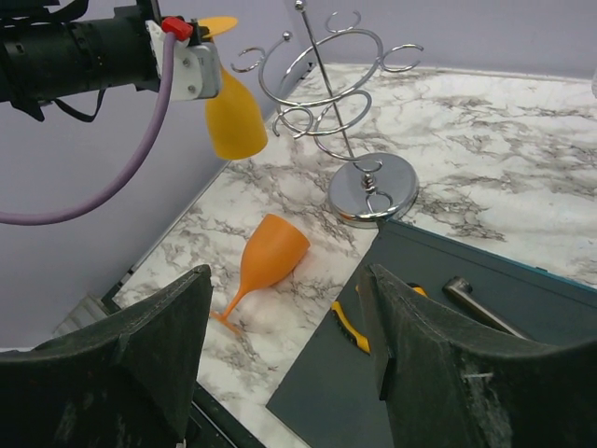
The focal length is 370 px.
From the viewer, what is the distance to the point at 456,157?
0.584 m

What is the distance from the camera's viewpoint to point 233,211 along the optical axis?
0.698 m

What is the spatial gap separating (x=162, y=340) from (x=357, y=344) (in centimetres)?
34.9

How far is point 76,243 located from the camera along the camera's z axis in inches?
26.06

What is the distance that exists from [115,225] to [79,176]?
116 millimetres

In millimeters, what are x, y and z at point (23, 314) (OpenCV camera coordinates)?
(-486, 153, 633)

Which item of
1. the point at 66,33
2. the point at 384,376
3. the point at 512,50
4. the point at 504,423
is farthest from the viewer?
the point at 512,50

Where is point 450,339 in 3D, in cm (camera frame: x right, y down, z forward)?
(3.1, 2.3, 7.5)

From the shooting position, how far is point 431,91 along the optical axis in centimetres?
69.6

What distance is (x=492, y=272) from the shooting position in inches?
16.38

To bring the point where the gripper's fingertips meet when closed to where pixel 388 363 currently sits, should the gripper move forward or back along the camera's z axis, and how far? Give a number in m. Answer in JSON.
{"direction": "back", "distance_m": 0.041}

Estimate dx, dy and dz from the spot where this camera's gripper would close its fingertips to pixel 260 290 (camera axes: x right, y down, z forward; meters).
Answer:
(-0.058, 0.080, 0.422)

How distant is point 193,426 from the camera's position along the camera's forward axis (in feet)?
1.586

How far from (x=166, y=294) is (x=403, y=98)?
704 mm

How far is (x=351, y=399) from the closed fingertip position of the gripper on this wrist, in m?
0.301

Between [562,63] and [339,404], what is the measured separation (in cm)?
63.8

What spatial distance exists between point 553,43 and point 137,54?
626mm

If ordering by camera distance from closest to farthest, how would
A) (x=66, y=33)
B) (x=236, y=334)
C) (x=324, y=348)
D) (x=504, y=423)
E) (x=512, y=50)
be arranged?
(x=504, y=423) → (x=66, y=33) → (x=324, y=348) → (x=236, y=334) → (x=512, y=50)

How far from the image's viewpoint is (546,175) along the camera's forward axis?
510mm

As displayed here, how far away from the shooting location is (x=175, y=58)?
11.24 inches

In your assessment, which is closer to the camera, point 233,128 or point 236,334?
point 233,128

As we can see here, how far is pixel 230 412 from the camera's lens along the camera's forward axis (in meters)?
0.477

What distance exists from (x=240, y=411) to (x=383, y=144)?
1.602ft

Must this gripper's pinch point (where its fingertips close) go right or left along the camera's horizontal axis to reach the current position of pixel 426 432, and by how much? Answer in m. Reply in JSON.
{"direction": "right", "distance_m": 0.032}

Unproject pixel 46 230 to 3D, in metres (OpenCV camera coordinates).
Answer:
(-0.436, 0.006, 0.617)

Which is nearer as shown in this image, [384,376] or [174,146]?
[384,376]

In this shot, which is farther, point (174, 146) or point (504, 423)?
point (174, 146)
